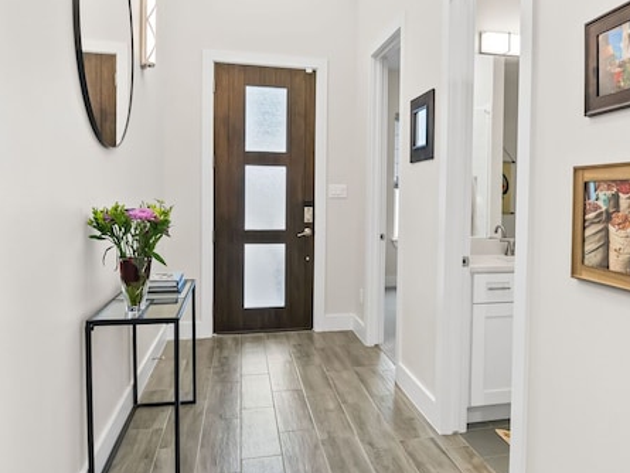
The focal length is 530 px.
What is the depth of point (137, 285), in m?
2.096
